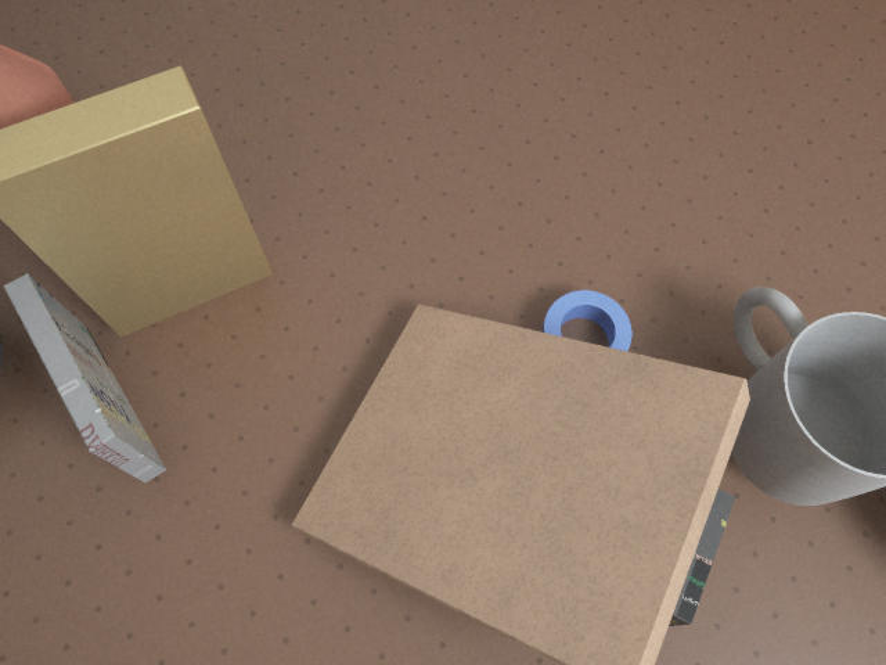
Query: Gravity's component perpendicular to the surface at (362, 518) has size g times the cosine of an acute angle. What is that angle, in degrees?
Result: 27°.
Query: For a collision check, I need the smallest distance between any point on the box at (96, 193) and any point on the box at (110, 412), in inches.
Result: 0.5 inches.
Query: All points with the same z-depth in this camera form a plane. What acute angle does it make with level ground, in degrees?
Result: 23°.
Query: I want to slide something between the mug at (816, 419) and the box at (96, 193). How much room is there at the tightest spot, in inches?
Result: 10.7 inches.
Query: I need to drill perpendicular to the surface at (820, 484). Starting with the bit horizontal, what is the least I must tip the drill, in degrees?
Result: 1°.
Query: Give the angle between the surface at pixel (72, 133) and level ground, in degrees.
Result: 0°.
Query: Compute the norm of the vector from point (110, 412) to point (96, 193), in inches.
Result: 4.2 inches.
